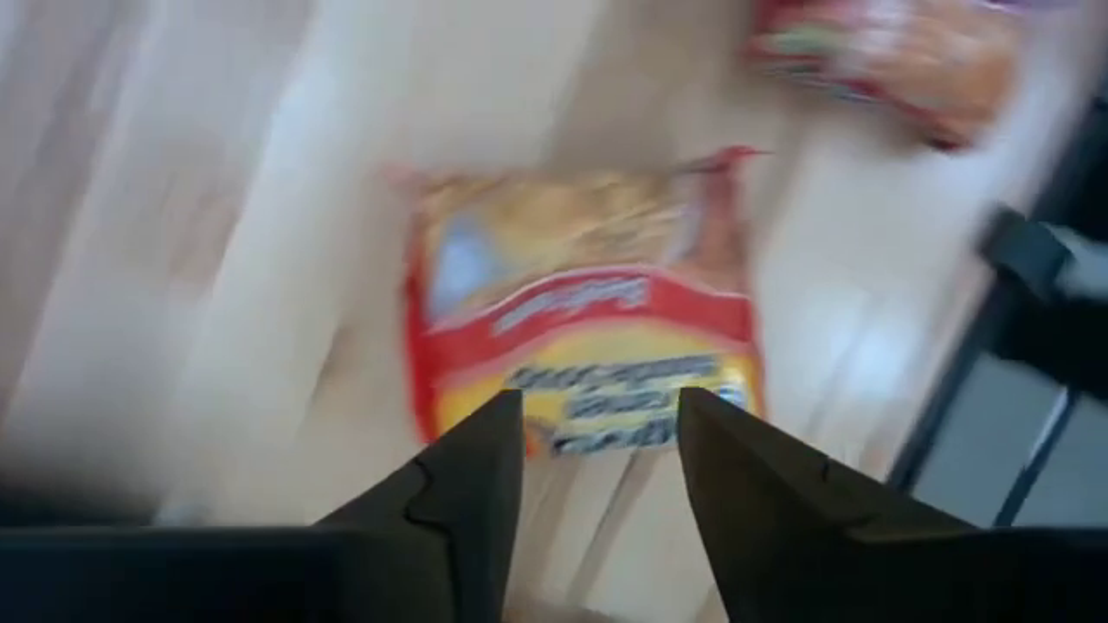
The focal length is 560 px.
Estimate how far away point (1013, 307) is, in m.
0.281
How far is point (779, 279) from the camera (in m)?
0.245
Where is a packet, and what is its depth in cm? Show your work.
Pixel: (579, 303)
Edges: (408, 322), (748, 292)
Size in the image = √((748 − 408)² + (322 − 292)²) = 341 px
Physical size ≈ 10.9 cm
Depth = focal length × physical size ÷ size in the image = 560 × 10.9 ÷ 341 = 17.9 cm
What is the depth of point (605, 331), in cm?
17.0
